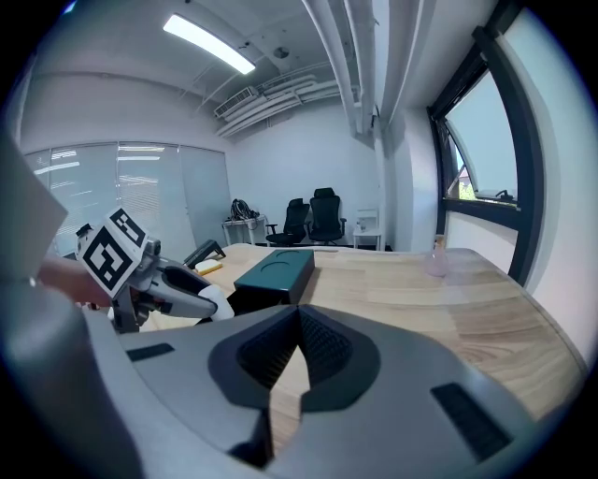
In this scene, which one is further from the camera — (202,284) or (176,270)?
(202,284)

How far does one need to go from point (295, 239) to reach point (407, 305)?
2.12 m

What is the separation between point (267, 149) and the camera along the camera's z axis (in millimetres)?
2625

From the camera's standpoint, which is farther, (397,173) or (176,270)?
(397,173)

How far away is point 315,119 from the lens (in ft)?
7.05

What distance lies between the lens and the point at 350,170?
220.2 cm

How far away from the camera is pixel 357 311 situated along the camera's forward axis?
27.4 centimetres

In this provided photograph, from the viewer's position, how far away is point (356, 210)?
233.5 cm

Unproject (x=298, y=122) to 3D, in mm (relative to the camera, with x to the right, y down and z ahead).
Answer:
(-11, -2197, 2267)

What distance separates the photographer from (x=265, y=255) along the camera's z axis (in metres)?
0.69

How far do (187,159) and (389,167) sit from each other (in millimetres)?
3558

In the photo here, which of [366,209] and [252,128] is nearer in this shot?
[366,209]

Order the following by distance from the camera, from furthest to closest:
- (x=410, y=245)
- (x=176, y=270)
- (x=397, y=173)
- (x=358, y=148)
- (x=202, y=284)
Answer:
(x=358, y=148)
(x=397, y=173)
(x=410, y=245)
(x=202, y=284)
(x=176, y=270)

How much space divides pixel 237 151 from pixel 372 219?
10.728 ft

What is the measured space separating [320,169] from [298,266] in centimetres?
240.9

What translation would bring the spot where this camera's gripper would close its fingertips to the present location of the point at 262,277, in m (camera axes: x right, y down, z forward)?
(-0.086, 0.049, 0.232)

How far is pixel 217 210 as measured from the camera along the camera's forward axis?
281.7 centimetres

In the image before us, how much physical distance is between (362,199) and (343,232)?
69.1 centimetres

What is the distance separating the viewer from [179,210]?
82.10 inches

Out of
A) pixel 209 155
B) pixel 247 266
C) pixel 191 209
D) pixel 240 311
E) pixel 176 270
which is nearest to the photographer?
pixel 176 270

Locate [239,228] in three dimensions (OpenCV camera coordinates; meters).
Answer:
(-1.447, -0.192, 3.274)

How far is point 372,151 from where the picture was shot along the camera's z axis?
6.524ft

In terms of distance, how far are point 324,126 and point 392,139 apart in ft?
4.06

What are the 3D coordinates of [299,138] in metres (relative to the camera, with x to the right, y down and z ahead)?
(0.006, -1.848, 2.354)

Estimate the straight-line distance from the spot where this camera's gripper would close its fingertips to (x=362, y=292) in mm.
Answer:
297

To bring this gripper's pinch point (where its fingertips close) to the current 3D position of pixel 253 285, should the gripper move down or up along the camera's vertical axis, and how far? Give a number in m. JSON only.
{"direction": "down", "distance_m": 0.059}

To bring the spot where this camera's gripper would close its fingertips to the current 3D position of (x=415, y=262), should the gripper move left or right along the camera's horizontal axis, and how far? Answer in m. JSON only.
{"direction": "right", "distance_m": 0.421}
